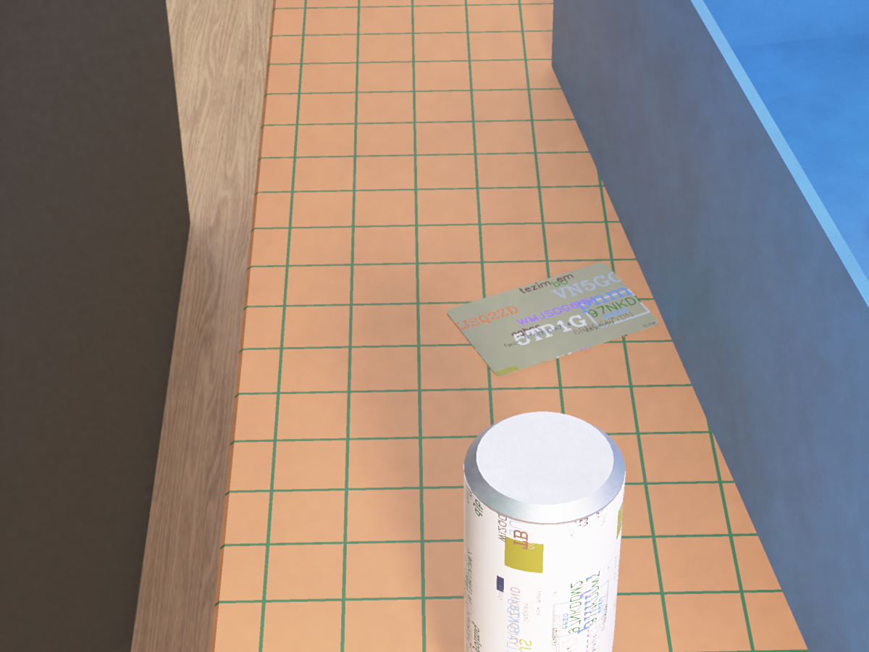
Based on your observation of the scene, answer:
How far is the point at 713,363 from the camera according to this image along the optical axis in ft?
2.697

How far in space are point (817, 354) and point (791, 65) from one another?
41.9 centimetres

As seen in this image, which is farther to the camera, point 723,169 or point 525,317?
point 525,317

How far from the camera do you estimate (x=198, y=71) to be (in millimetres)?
2258

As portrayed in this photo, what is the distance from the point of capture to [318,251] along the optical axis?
0.943m

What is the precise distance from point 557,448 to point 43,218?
2.195ft

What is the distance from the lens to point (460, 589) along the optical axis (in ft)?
2.512

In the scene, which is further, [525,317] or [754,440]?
[525,317]

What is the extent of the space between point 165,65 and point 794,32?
0.887 m

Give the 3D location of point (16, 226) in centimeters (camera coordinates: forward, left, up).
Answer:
(114.2, 24.9, 5.9)

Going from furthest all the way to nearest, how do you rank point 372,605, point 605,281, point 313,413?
point 605,281 > point 313,413 > point 372,605

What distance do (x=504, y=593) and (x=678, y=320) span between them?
26.7 centimetres

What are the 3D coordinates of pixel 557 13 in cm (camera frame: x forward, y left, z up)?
(104.5, -6.7, 17.0)

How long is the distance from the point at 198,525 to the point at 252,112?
0.666 m

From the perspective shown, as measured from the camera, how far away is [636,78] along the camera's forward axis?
2.931ft

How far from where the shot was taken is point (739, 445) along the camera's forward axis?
0.799 meters

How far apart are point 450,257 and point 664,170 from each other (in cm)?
12.7

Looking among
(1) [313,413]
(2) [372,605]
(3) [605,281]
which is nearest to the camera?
(2) [372,605]

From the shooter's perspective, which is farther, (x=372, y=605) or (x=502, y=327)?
(x=502, y=327)

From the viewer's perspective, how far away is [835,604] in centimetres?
70.0

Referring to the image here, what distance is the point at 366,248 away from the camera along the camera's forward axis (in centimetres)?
94.5

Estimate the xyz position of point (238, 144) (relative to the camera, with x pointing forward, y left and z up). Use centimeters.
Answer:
(213.5, 21.8, 20.2)

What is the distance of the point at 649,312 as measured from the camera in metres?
0.902
